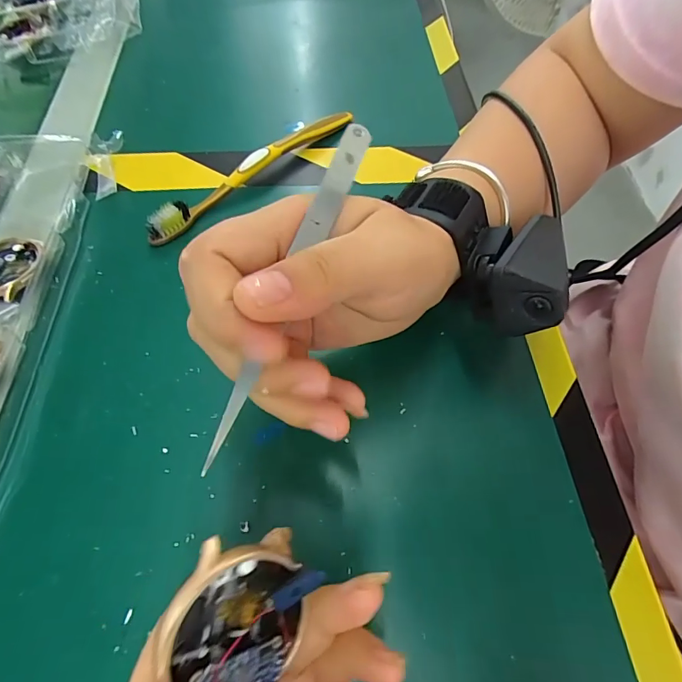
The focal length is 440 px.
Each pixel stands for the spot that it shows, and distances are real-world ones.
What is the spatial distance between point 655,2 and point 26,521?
368 millimetres

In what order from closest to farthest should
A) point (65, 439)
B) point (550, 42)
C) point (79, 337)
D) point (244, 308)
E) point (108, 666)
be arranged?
point (244, 308), point (108, 666), point (65, 439), point (79, 337), point (550, 42)

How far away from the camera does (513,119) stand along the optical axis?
247mm

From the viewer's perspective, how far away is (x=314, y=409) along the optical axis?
150 mm

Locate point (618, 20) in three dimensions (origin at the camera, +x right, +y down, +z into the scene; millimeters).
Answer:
(136, -157, 215)

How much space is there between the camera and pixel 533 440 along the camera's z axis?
25.5 cm

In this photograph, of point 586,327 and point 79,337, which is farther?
point 586,327

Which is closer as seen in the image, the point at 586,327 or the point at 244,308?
the point at 244,308

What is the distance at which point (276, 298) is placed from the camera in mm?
125

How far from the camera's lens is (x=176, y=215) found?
0.887ft

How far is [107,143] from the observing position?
0.992ft

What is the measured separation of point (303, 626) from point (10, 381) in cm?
19.4

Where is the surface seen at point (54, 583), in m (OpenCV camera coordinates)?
(-0.121, 0.102, 0.183)

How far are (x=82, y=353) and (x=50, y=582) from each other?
0.11 m

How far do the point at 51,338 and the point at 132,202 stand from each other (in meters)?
0.11

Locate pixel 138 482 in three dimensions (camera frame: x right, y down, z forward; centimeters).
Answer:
(-9.5, 6.7, 20.5)

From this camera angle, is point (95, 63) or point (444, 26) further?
point (444, 26)

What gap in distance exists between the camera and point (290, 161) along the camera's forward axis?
0.32 m

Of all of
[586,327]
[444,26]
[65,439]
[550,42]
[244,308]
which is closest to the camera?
[244,308]

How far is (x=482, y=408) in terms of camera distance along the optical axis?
261 mm

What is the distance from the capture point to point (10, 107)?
0.38 m

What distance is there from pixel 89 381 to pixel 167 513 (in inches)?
3.28

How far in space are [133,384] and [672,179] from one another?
418mm
